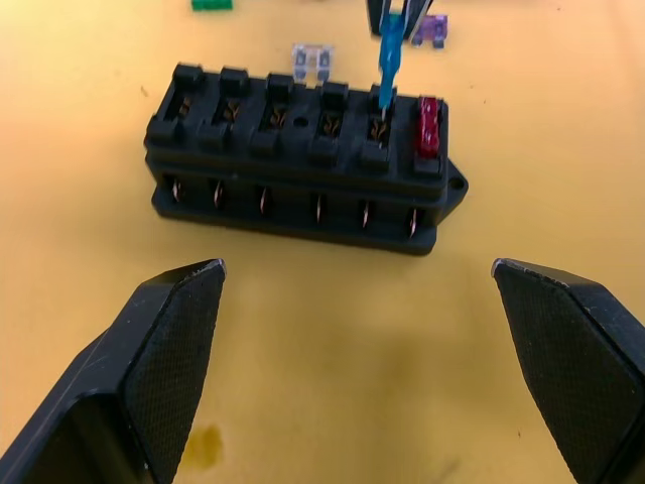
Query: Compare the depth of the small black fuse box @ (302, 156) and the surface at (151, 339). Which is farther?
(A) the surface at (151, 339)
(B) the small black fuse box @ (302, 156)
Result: (B)
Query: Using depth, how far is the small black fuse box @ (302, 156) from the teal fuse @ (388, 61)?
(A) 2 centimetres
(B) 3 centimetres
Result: (B)
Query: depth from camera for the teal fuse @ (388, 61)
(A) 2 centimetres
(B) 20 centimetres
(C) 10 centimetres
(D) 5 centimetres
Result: (C)
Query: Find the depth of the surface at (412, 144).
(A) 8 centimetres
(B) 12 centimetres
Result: (B)
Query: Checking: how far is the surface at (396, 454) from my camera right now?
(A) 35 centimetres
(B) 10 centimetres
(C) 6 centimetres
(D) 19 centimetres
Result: (B)
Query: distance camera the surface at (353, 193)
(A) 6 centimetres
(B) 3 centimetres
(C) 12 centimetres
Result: (C)
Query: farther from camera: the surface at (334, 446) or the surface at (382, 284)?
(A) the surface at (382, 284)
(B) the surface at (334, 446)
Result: (A)
